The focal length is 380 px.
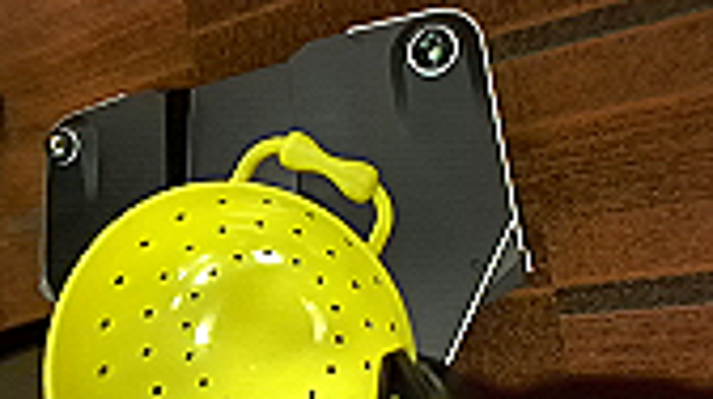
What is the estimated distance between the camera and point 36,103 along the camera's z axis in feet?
3.14

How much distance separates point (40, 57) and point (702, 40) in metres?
1.36

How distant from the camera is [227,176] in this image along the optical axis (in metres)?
0.53

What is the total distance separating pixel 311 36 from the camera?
29.84 inches

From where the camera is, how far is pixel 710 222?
561 mm

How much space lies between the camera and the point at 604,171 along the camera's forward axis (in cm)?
60.6

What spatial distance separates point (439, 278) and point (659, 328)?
454mm

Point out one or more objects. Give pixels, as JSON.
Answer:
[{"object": "yellow strainer", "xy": [227, 303]}]

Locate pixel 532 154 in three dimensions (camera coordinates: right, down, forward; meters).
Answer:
(0.288, -0.073, 0.625)

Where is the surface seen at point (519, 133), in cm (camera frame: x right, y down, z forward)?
(26.9, -10.8, 62.9)

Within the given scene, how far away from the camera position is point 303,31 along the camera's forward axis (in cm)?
76.2

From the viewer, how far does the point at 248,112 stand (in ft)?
1.75

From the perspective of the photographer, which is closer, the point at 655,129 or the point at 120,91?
the point at 655,129

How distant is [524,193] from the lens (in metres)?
0.63

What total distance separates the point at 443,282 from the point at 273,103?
1.043 feet

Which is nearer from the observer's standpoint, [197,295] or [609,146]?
[197,295]

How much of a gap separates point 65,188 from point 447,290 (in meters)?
0.56

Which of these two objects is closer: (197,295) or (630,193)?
(197,295)
